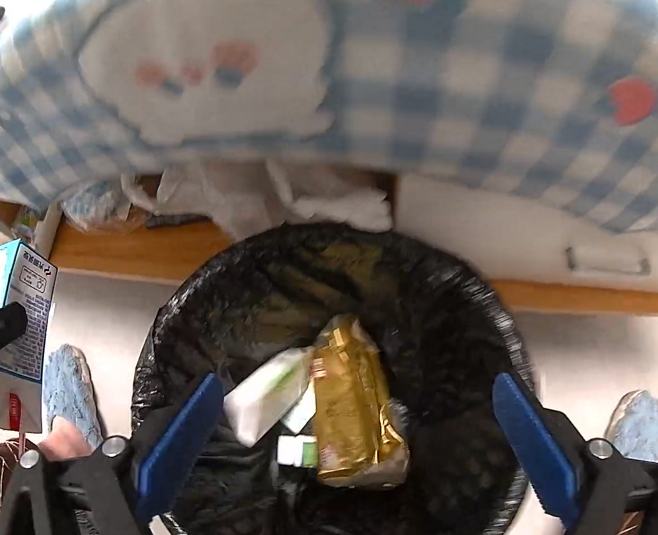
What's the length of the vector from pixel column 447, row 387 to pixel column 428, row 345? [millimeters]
Approx. 42 millimeters.
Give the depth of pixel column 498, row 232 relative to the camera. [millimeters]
Approx. 234 millimeters.
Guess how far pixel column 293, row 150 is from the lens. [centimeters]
Approx. 14 centimeters.
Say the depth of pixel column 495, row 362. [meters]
Approx. 0.21 meters.
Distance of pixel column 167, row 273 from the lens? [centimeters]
Approx. 36 centimeters.
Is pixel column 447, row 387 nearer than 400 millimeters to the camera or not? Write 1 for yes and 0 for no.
1
